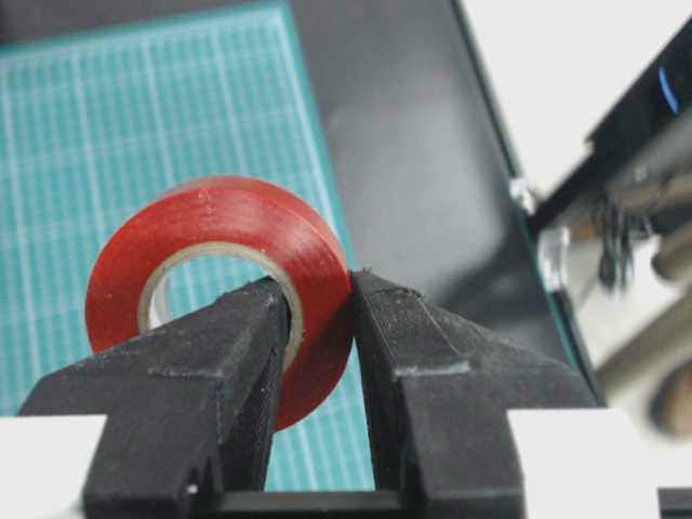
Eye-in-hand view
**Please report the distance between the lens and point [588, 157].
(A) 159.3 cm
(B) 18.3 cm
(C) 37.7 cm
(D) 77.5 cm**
C

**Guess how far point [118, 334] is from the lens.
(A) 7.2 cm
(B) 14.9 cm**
B

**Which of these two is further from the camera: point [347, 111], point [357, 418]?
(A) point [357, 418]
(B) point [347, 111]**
B

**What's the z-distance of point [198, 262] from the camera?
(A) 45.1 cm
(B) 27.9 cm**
A

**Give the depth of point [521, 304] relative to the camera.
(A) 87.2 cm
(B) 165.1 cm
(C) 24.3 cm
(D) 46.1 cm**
D

